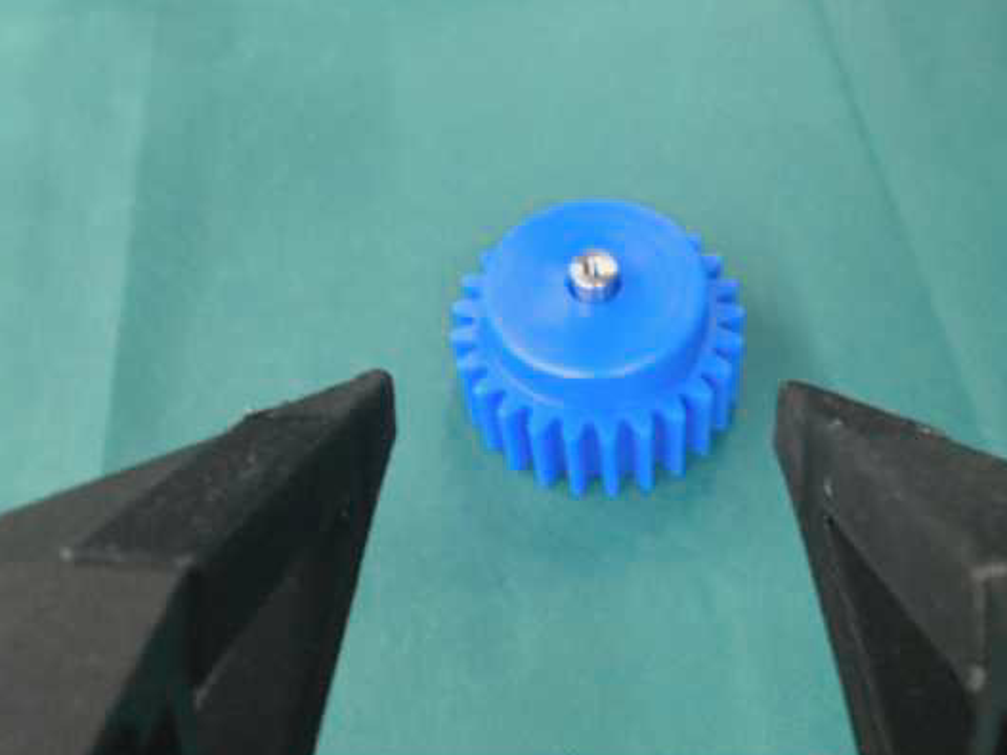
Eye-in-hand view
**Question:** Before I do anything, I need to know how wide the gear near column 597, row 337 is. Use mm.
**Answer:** Somewhere near 77mm.

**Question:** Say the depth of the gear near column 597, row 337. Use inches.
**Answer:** I'd estimate 12in.

